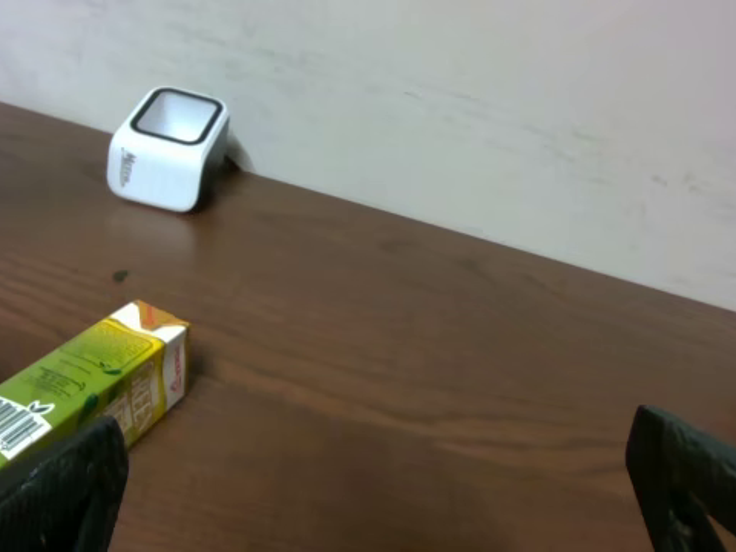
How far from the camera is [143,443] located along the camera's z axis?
10.57 inches

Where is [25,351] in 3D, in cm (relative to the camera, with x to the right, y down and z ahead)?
(-20.8, 4.6, 30.0)

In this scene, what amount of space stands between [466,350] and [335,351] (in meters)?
0.116

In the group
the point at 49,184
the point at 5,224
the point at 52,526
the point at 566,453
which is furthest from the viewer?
the point at 49,184

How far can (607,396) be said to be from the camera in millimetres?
413

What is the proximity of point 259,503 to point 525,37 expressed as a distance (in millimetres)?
502

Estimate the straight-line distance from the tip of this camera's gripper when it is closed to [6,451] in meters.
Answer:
0.167

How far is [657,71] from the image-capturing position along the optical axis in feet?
1.710

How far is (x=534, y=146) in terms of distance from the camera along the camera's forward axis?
570mm

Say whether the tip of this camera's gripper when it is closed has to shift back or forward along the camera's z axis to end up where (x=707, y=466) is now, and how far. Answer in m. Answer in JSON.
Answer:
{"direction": "back", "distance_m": 0.021}

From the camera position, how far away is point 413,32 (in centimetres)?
52.7

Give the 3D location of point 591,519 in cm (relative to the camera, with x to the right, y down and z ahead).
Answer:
(13.6, 14.8, 30.1)

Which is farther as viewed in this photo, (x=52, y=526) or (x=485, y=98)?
(x=485, y=98)

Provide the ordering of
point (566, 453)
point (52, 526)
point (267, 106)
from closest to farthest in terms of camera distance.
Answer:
point (52, 526)
point (566, 453)
point (267, 106)

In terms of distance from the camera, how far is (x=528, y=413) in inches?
14.56

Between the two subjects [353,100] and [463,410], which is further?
[353,100]

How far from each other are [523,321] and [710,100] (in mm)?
322

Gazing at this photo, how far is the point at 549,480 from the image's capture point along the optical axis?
1.049 ft

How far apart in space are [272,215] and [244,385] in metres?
0.253

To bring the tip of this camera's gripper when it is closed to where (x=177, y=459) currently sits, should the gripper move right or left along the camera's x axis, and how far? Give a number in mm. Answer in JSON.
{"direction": "left", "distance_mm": 102}

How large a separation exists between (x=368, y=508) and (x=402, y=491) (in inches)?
0.97

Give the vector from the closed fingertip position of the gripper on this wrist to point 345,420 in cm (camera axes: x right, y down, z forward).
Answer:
(-1.4, 5.8, 22.4)

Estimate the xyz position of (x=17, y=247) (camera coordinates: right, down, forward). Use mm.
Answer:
(-271, -22, 381)

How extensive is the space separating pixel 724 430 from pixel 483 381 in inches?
8.54

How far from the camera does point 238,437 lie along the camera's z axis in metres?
0.288

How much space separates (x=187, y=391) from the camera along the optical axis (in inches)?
12.06

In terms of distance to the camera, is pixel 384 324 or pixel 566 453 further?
pixel 384 324
